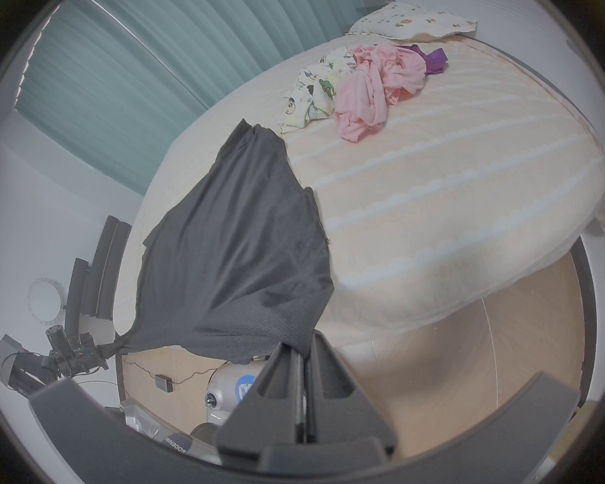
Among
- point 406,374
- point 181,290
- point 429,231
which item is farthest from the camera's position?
point 406,374

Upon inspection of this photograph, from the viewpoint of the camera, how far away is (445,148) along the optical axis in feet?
0.613

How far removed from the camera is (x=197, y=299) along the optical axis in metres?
0.256

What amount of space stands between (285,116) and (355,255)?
13.68 inches

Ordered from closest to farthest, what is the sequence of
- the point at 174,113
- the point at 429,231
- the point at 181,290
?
the point at 429,231 → the point at 181,290 → the point at 174,113

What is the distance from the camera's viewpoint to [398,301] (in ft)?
0.538

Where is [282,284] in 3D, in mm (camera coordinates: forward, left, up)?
(199, 24, -50)

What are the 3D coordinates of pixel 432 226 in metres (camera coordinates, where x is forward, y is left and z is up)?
(0.165, -0.148, 0.018)

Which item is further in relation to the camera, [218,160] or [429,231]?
[218,160]

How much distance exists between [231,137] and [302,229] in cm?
38.3

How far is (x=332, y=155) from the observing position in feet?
0.877

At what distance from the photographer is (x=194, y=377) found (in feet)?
2.246

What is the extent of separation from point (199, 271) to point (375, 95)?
446 mm

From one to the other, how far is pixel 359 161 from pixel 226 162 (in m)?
0.339

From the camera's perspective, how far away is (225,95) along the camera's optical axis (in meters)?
1.146

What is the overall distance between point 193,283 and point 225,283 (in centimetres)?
10.4

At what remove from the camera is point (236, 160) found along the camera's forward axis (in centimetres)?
38.4

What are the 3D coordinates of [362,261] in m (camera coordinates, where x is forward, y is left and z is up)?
(0.188, -0.068, -0.022)

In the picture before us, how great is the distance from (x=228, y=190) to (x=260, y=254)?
0.643 feet

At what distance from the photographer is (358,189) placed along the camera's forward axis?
0.224 m

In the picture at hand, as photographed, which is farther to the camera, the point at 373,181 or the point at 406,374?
the point at 406,374

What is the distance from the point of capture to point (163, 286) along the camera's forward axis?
333mm

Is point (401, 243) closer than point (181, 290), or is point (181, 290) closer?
point (401, 243)
